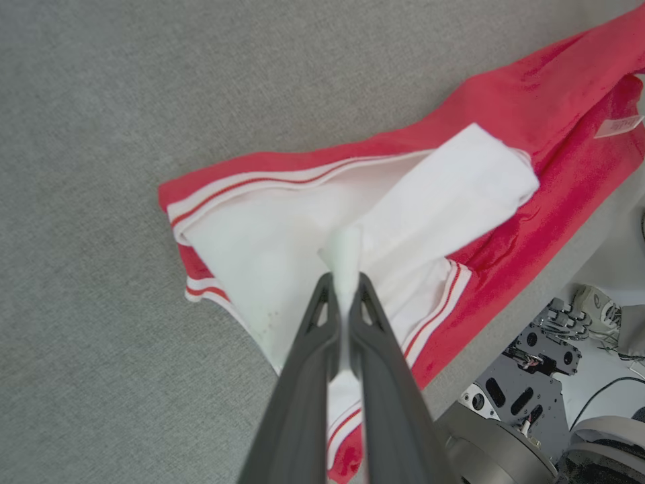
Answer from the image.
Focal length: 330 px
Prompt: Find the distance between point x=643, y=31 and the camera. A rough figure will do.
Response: 193mm

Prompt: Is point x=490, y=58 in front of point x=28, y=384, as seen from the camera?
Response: no

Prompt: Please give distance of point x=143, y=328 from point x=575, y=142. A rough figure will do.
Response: 332mm

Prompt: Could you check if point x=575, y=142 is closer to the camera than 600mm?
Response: yes

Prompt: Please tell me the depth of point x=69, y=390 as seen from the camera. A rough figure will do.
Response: 164mm

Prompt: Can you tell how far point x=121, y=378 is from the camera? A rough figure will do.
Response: 170mm

